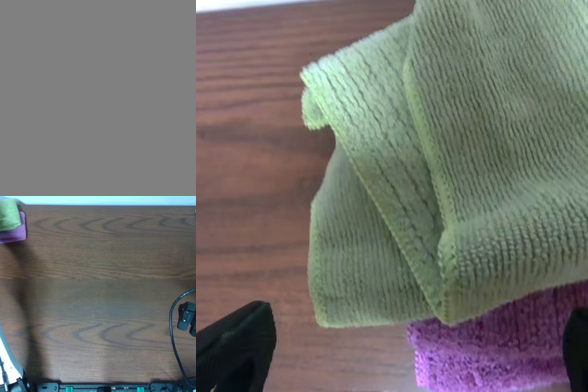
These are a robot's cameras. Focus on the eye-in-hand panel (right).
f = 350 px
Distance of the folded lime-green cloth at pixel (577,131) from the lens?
around 11 cm
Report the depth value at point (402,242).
around 12 cm
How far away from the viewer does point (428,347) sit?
around 14 cm
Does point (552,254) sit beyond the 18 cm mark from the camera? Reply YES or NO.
NO
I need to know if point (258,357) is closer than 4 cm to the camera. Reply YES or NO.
NO
